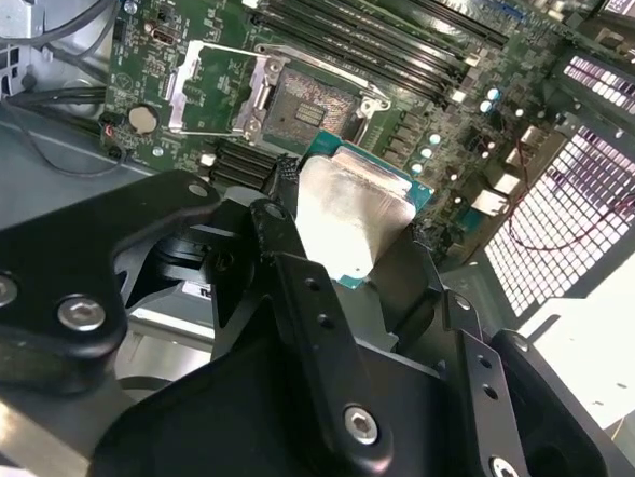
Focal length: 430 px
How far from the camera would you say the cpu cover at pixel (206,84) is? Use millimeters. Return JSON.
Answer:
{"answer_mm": 304}
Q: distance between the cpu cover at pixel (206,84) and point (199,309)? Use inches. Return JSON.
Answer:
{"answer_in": 6.3}
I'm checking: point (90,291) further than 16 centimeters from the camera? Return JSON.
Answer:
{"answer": false}
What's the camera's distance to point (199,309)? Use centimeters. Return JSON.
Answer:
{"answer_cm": 25.0}
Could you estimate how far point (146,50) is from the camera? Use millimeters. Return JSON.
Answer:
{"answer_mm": 291}
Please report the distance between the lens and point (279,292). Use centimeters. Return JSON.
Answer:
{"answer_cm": 8.3}
